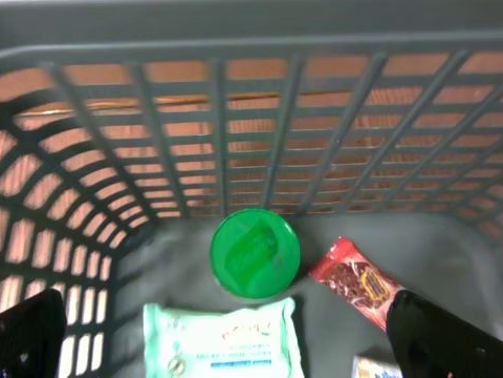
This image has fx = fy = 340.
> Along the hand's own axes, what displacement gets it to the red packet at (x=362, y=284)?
Right: 4.8 in, then down: 5.3 in, then forward: 6.3 in
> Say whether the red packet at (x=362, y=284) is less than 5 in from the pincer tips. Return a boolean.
False
